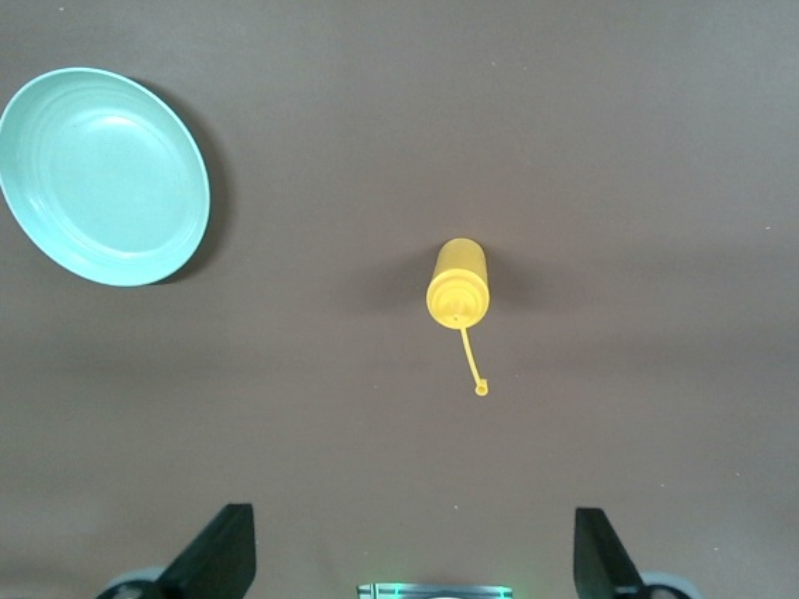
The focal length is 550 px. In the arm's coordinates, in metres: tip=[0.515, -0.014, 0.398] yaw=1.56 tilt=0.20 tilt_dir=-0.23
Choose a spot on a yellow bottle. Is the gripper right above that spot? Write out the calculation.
Yellow bottle: at (459, 286)
Where the gripper would land: (451, 294)
Offset right in the picture ≈ 0.006 m
Offset up in the picture ≈ 0.005 m
Picture right, in the arm's axes = (cos(yaw), sin(yaw)) = (cos(1.56), sin(1.56)) = (0.011, 1.000)
Picture up, in the arm's axes = (-sin(yaw), cos(yaw)) = (-1.000, 0.011)
Move = offset right × picture right + offset up × picture up = 0.006 × (0.011, 1.000) + 0.005 × (-1.000, 0.011) = (-0.005, 0.006) m
New position = tip + move = (0.515, -0.014) + (-0.005, 0.006) = (0.510, -0.008) m
Distance to move = √((-0.005)² + 0.006²) = 0.008 m
Lined up (within 0.02 m)? 0.008 < 0.02, so yes
